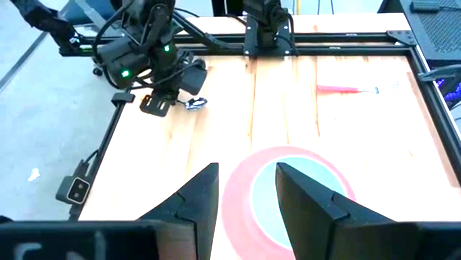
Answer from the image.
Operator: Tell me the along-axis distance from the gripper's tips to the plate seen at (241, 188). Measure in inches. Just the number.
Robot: 11.4
